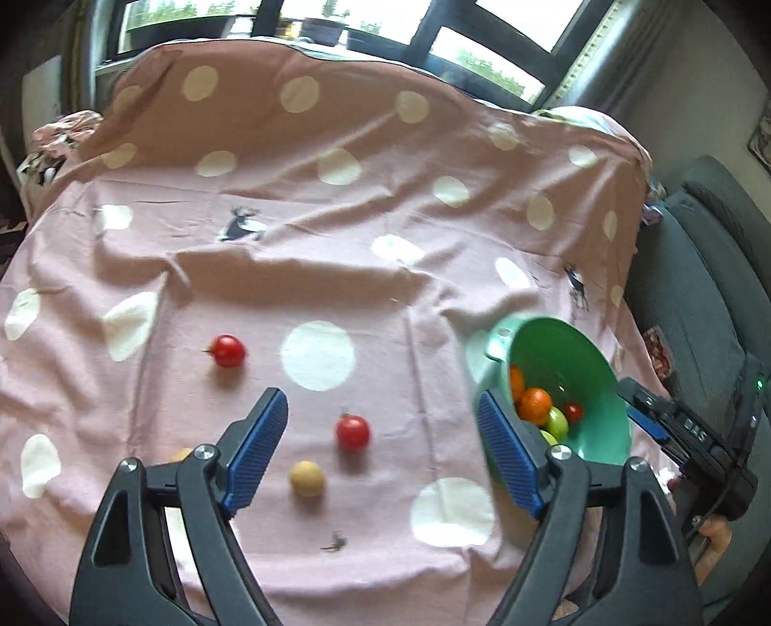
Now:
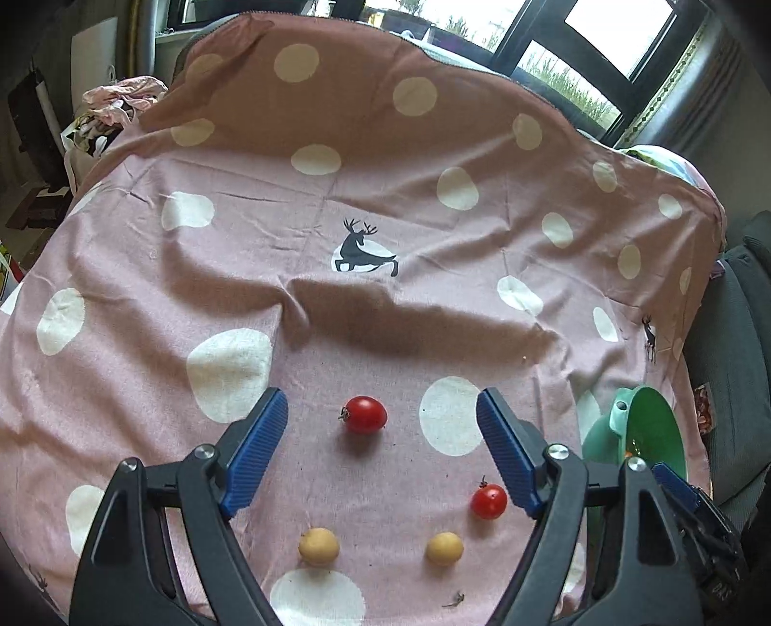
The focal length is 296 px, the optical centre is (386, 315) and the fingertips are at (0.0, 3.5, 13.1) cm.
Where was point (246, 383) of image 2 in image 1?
[138, 328]
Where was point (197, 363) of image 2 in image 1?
[108, 322]
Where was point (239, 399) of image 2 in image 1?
[134, 341]
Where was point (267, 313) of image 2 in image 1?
[157, 278]
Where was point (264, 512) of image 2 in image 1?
[150, 436]
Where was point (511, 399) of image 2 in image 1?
[382, 340]
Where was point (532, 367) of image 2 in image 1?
[404, 308]
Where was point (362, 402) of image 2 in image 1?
[224, 340]
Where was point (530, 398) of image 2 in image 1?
[402, 337]
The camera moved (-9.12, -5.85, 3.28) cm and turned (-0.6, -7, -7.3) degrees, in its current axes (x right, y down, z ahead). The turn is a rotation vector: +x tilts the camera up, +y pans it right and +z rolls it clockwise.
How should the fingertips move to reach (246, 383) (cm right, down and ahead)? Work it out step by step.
Match in image 1: (138, 328)
Lens distortion: too large to triangulate
Depth: about 17.0 cm
Right of the camera: about -8.9 cm
Down from the camera: about 4.3 cm
Offset = (right, down, depth) - fingertips = (-8.9, 4.3, 17.0) - (0.0, 3.5, 13.1) = (-8.9, 0.8, 3.9) cm
Would closing now pinch that exact spot? no
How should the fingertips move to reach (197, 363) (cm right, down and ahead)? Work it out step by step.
Match in image 1: (108, 322)
Lens distortion: too large to triangulate
Depth: about 16.9 cm
Right of the camera: about -12.8 cm
Down from the camera: about 3.3 cm
Offset = (right, down, depth) - fingertips = (-12.8, 3.3, 16.9) - (0.0, 3.5, 13.1) = (-12.8, -0.2, 3.8) cm
Would closing now pinch that exact spot? no
